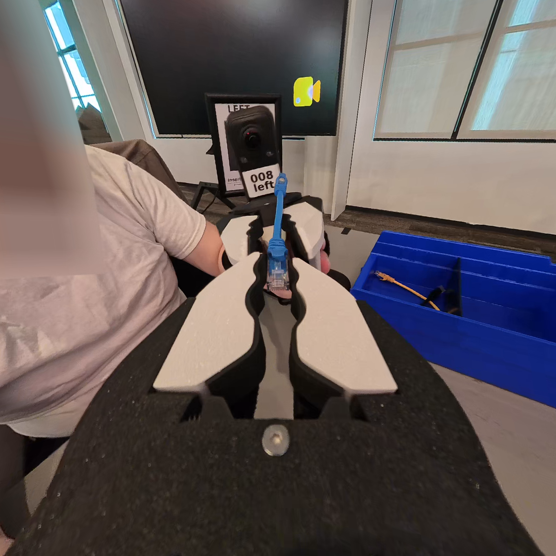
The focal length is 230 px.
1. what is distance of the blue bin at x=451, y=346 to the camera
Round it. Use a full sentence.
Relative to the camera, the blue bin at x=451, y=346 sits at a depth of 30 centimetres.
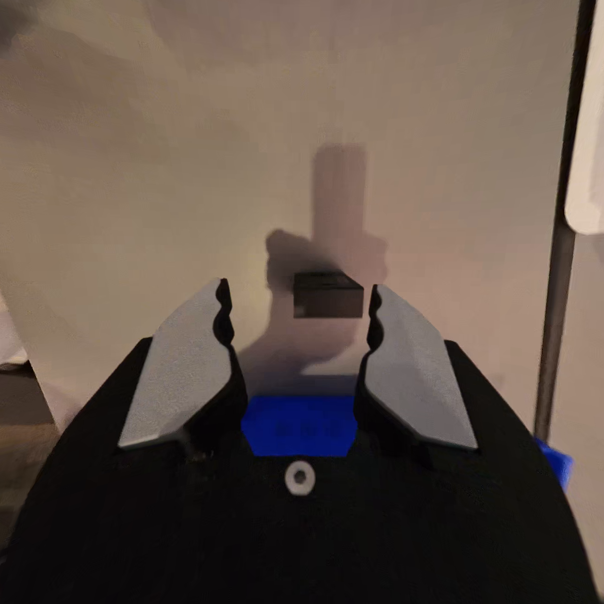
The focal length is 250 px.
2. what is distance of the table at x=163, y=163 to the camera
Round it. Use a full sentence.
Relative to the camera, the table at x=163, y=163 sits at a depth of 24 centimetres.
